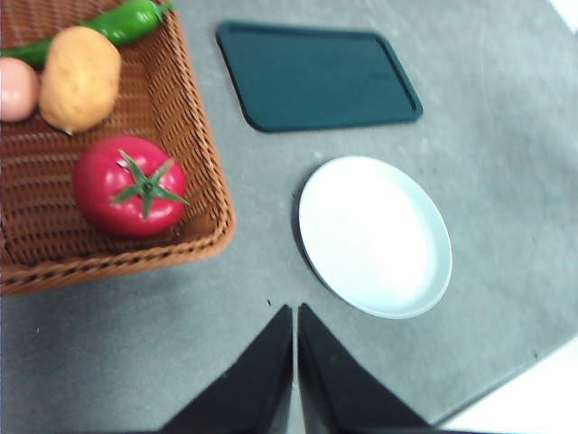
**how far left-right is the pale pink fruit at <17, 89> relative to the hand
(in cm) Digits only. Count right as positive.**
-22.3

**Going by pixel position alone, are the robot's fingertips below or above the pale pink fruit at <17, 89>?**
below

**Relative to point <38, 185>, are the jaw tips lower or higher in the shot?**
lower

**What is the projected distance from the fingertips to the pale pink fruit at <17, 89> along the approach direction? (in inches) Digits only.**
9.4

